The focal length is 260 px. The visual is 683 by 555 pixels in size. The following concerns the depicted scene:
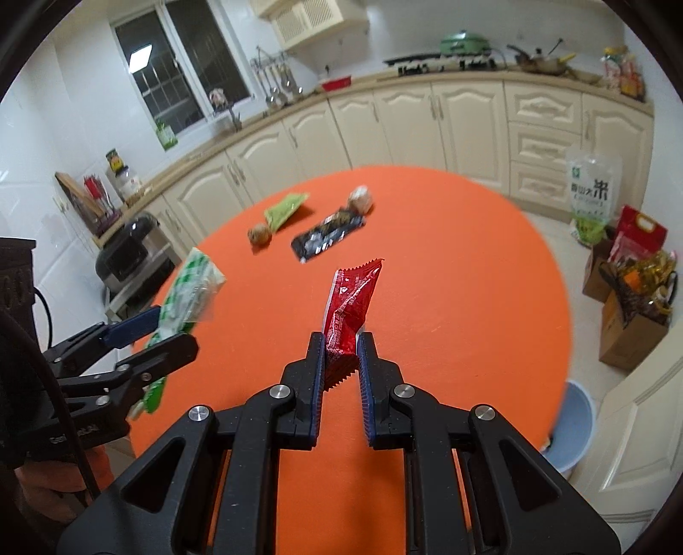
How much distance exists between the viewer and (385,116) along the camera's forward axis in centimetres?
139.3

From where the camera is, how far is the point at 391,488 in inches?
4.63

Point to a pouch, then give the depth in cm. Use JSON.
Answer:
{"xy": [285, 211], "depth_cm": 38.8}

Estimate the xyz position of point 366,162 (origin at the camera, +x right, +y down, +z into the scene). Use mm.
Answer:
(204, -812, 1762)

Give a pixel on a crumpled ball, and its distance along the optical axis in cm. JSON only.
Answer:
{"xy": [360, 200], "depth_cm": 32.8}

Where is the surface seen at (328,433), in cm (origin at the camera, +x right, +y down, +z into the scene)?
(-0.7, 10.9, 15.8)

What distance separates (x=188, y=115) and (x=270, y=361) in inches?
81.77

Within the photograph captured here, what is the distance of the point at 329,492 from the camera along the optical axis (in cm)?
12.5

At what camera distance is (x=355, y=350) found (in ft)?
0.384

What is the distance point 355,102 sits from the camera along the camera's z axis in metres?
1.437

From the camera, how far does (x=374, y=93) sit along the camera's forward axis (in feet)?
4.299

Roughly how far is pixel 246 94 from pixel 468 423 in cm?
235.3

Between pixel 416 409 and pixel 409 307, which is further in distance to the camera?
pixel 409 307

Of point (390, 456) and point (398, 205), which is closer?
point (390, 456)

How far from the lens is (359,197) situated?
0.327 m

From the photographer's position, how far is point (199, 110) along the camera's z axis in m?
1.507

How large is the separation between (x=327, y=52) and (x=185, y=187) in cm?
175.8

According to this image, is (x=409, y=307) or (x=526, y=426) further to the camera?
(x=409, y=307)

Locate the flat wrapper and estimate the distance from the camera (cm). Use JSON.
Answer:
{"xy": [328, 237], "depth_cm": 32.2}

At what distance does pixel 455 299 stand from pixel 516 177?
1.355 metres

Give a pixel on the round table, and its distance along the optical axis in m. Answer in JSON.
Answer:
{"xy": [469, 299], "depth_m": 0.200}
